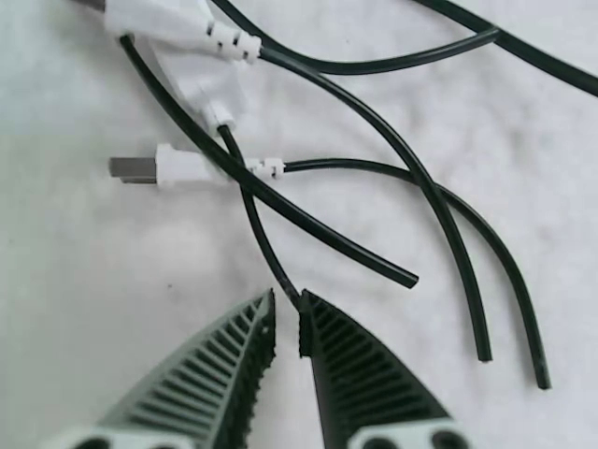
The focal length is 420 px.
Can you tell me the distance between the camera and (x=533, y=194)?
0.132 meters

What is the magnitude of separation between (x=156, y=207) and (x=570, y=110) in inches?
5.23

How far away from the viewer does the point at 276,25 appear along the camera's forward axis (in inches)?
5.38

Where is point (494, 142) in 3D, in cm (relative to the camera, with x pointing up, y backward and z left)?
(2.4, -13.3, -6.4)

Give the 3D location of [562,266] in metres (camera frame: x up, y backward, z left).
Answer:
(-0.014, -0.130, -0.083)

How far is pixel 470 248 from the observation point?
0.131 meters

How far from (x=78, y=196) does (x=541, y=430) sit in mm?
158

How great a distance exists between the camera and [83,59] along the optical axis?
0.137 meters

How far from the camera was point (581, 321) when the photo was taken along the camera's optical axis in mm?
129

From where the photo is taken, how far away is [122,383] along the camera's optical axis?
5.06 inches

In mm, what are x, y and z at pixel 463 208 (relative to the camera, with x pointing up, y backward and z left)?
(3, -130, -53)

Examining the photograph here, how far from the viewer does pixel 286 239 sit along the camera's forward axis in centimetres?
13.1

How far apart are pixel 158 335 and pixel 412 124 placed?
0.102 m

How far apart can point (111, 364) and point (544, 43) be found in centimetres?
16.8

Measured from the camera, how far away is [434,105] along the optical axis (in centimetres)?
13.4

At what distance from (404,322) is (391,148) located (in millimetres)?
54

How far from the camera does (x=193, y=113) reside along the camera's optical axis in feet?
0.389
